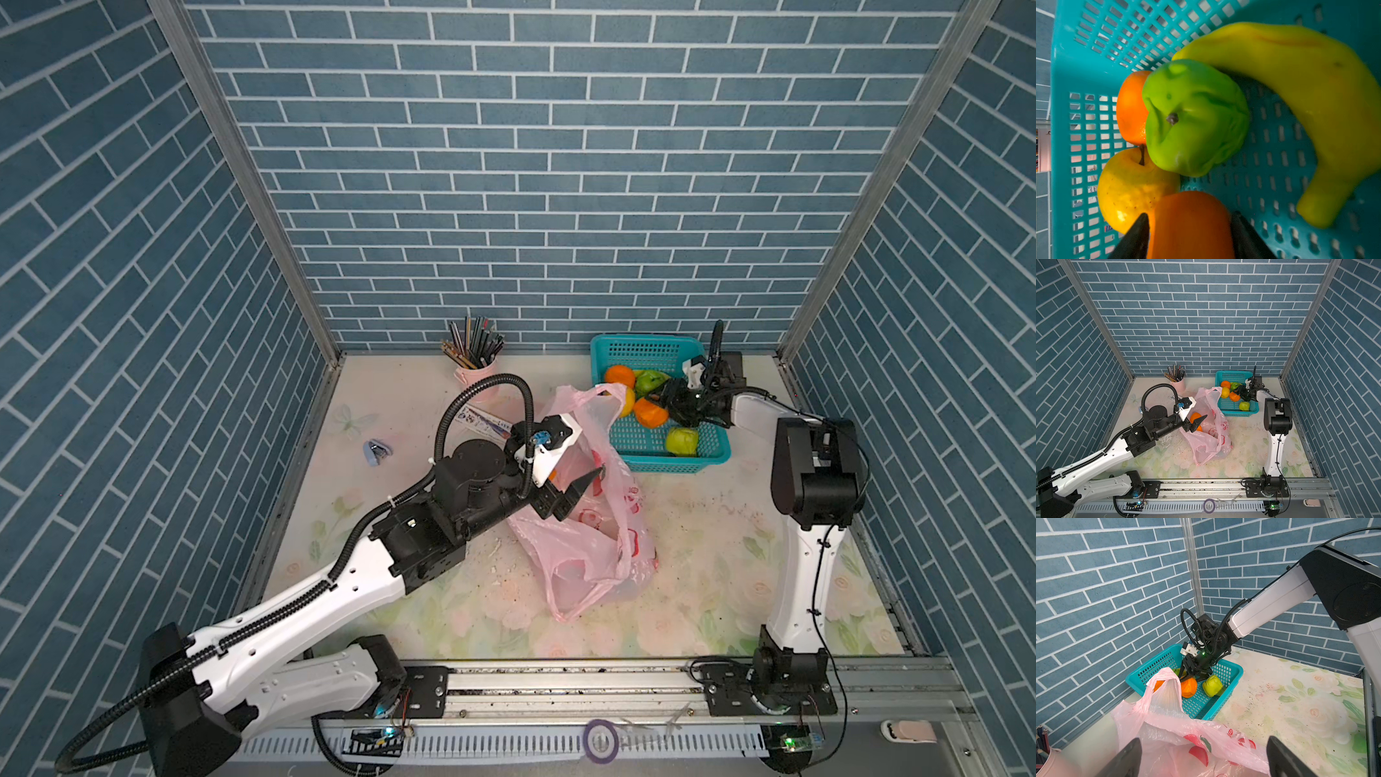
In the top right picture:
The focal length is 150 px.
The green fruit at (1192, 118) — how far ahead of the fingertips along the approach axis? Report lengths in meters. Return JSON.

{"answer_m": 0.008}

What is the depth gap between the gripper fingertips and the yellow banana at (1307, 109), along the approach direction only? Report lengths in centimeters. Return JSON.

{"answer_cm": 0.5}

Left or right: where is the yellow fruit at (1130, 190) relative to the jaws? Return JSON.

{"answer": "left"}

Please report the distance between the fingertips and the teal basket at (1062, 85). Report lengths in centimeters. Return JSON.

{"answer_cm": 17.8}

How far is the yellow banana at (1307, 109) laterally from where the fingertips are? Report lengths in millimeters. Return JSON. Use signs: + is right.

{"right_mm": 56}

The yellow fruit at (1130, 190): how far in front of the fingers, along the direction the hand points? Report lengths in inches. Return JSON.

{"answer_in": 0.8}

